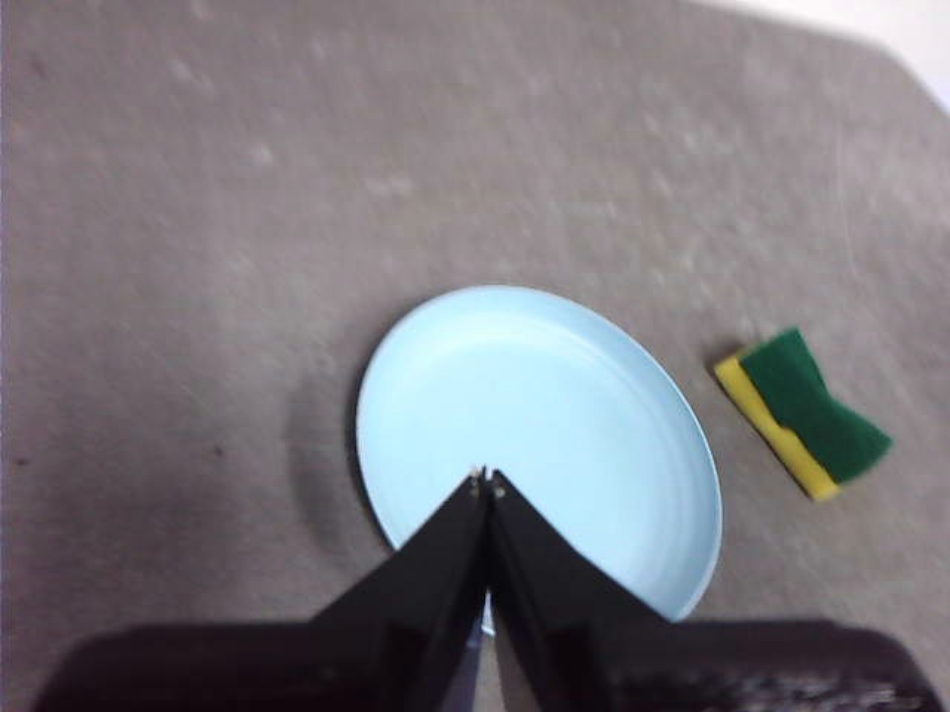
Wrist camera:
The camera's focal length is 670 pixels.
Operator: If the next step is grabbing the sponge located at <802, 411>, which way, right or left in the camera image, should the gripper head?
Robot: right
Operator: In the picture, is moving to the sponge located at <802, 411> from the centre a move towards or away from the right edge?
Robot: towards
